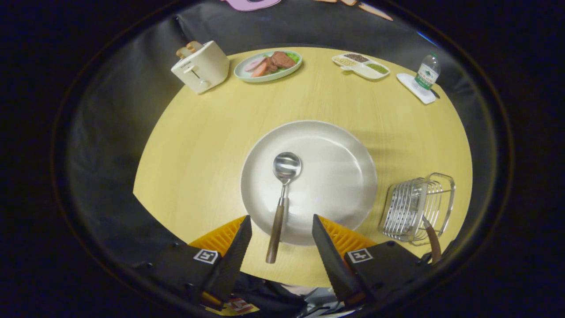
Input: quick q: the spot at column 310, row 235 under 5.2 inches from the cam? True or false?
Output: False.
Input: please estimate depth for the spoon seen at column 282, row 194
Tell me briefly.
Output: It's about 8.4 inches away.
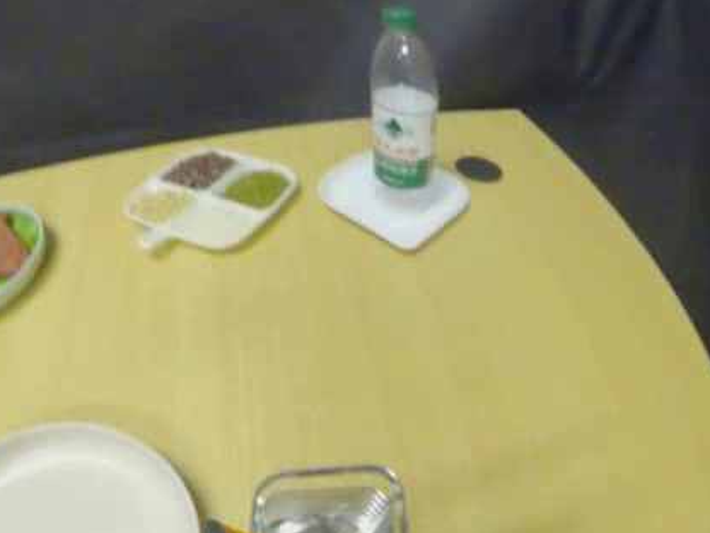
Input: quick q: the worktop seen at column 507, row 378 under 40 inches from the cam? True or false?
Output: True.
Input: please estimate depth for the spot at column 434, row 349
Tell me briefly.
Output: It's about 17.6 inches away.
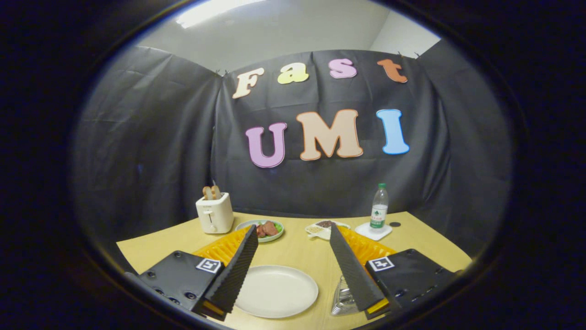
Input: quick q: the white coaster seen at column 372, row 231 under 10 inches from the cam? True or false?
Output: False.
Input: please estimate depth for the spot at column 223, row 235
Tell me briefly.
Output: It's about 21.3 inches away.
